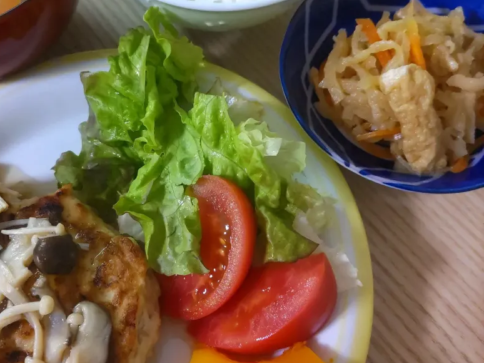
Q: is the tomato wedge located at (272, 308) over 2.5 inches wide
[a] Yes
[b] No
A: b
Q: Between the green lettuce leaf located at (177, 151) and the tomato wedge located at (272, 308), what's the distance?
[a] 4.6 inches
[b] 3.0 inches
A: b
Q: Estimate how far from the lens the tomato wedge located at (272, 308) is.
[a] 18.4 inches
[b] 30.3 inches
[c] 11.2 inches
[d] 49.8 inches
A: c
